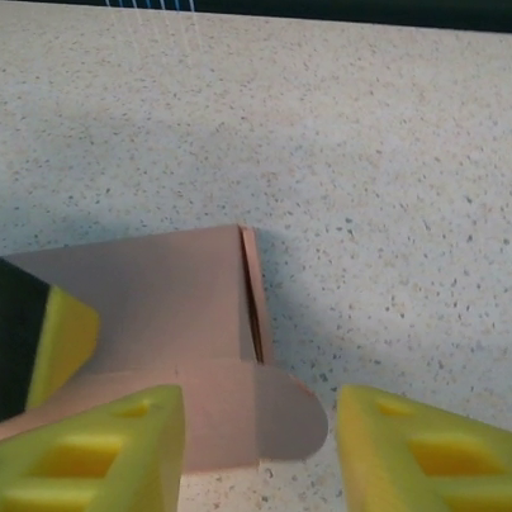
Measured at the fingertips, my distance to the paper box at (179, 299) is 125 mm.
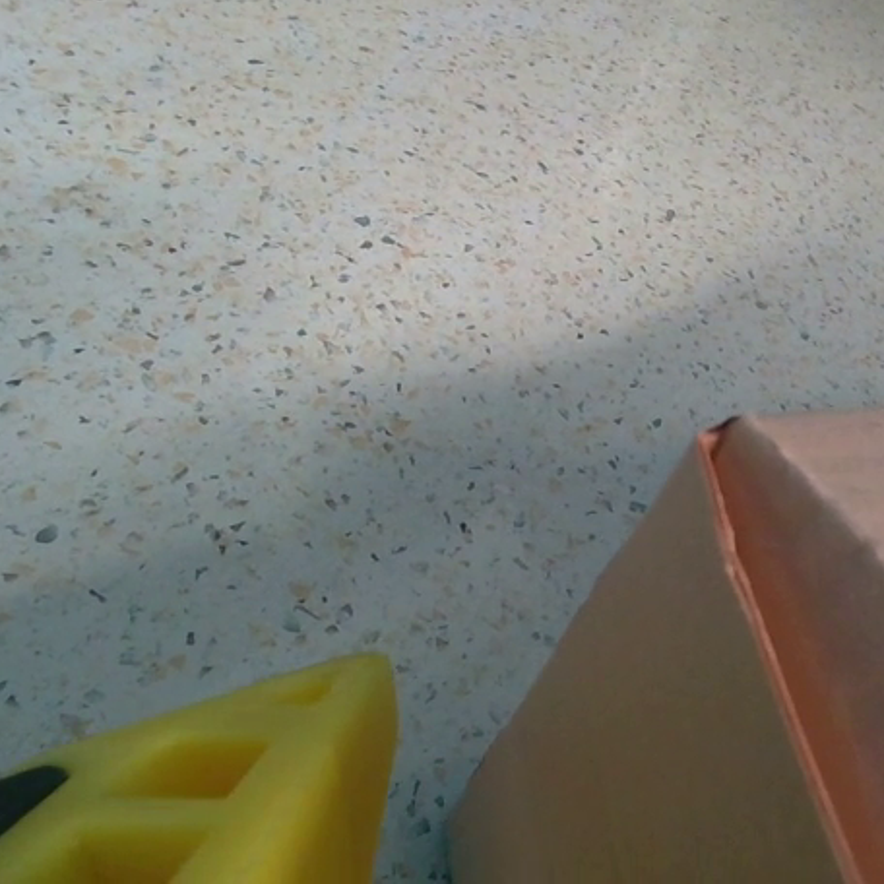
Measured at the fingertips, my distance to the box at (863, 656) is 48 mm.
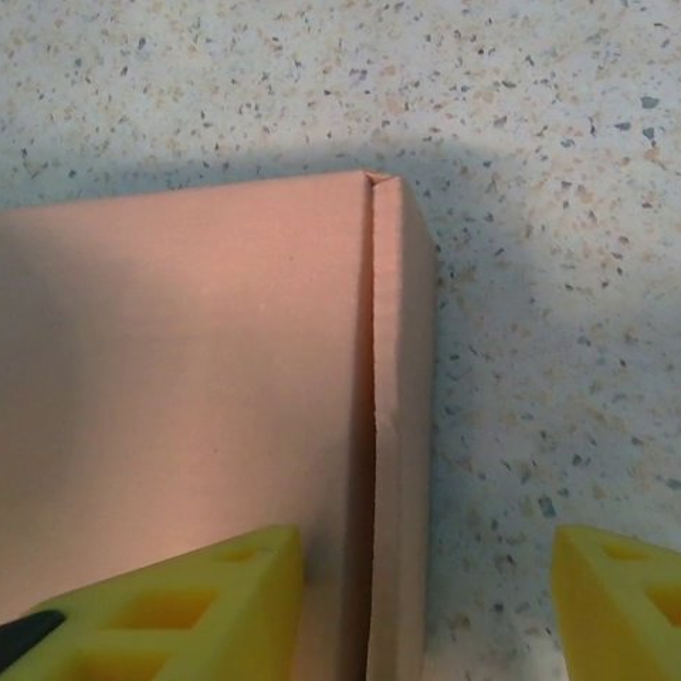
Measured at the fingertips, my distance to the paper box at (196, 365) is 57 mm.
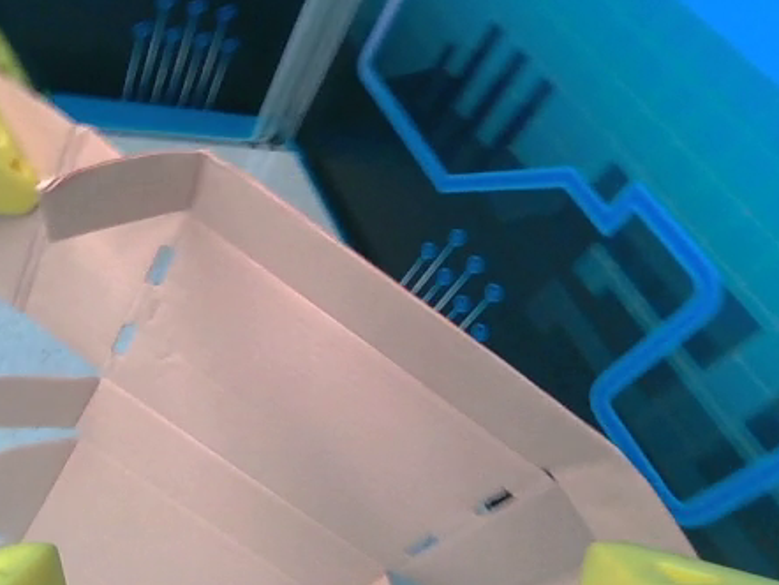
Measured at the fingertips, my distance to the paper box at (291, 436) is 177 mm.
